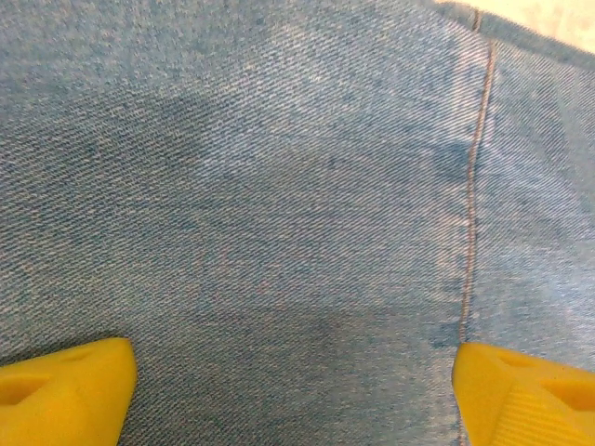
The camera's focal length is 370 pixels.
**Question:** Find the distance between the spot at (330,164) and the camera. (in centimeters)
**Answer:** ~12 cm

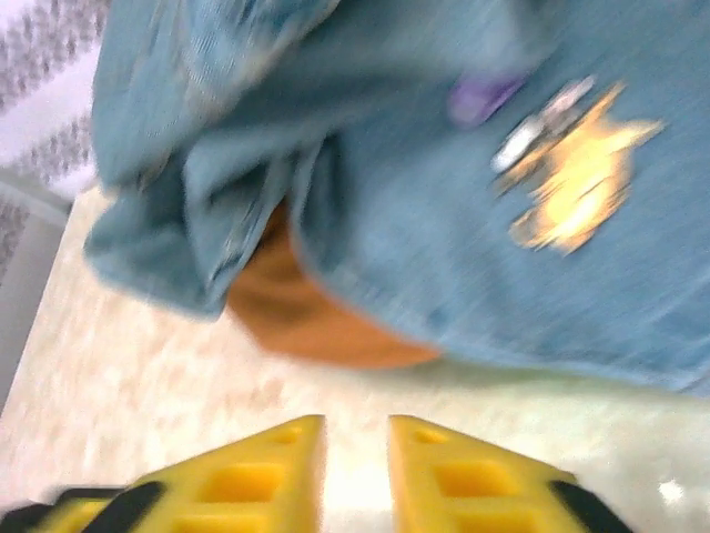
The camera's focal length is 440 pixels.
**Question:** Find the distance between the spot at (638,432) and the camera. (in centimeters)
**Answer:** ~27 cm

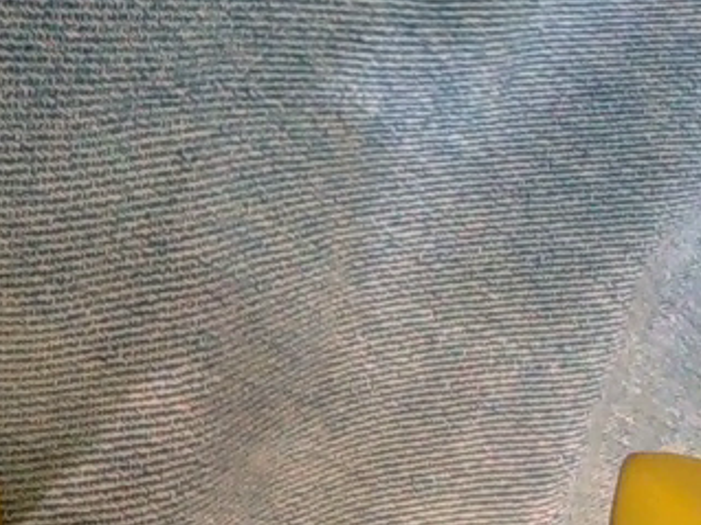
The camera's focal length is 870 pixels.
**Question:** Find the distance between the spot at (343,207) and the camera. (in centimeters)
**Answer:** ~12 cm

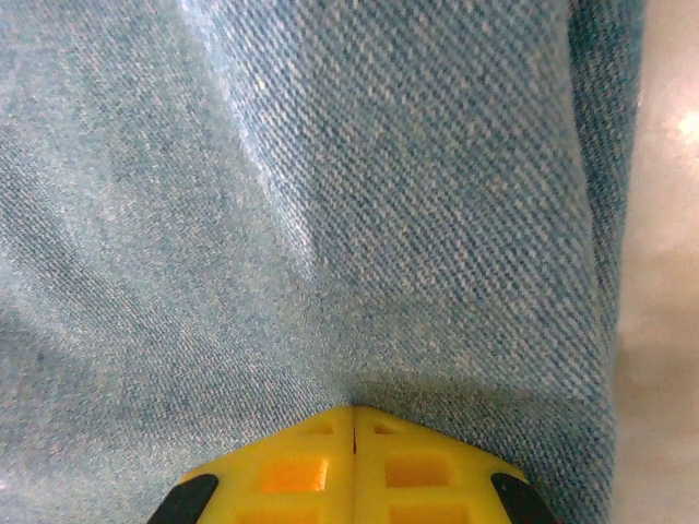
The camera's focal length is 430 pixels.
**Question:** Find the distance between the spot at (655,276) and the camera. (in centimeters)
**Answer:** ~8 cm

